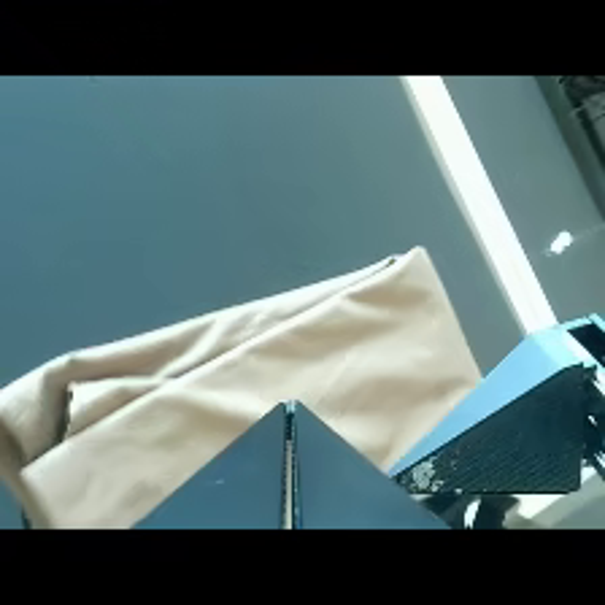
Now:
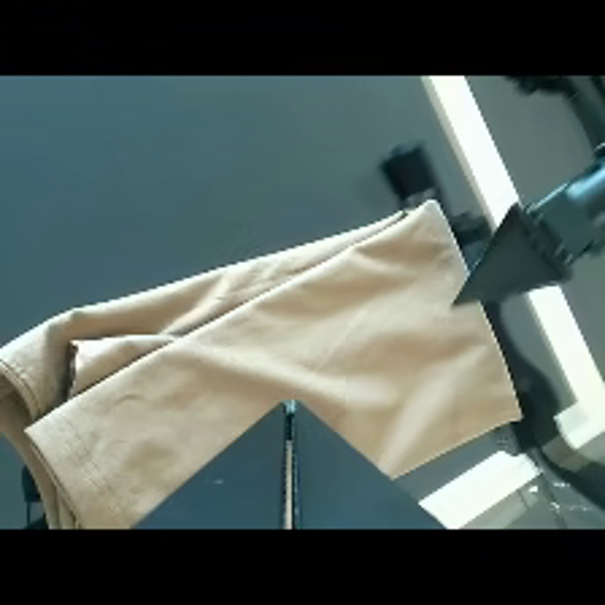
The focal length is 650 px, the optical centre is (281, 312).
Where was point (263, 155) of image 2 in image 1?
[256, 202]
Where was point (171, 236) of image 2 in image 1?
[166, 281]
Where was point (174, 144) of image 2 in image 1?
[170, 192]
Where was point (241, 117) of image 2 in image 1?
[236, 166]
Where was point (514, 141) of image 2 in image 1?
[501, 189]
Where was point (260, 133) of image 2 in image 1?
[254, 182]
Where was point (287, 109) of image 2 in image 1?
[280, 158]
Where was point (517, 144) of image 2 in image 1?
[503, 191]
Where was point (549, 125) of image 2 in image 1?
[535, 173]
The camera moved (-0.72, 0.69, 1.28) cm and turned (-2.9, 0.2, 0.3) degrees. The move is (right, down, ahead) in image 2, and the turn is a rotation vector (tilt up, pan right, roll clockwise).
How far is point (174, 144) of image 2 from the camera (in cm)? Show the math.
Same point in image 1: (170, 192)
Lens distortion: small
With the camera's turn undone = (170, 192) rotated by (2.9, -0.2, -0.3) degrees = (166, 158)
Shift in y = 158 − 144 = 14 px
Pixels from centre = 158 − 312 = -154 px
Depth = (focal length × move down − pixels from centre × move ahead) / shift = (650 × 0.69 − (-154) × 1.28) / 14 = (448.5 − (-197.12)) / 14 = 645.62 / 14 = 46.1 cm
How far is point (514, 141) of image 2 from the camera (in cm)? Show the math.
Same point in image 1: (501, 189)
Lens distortion: small
With the camera's turn undone = (501, 189) rotated by (2.9, -0.2, -0.3) degrees = (500, 154)
Shift in x = 500 − 514 = -14 px
Pixels from centre = 500 − 281 = 219 px
Depth = (focal length × move right − pixels from centre × move ahead) / shift = (650 × (-0.72) − 219 × 1.28) / (-14) = (-468 − 280.32) / (-14) = -748.32 / (-14) = 53.5 cm
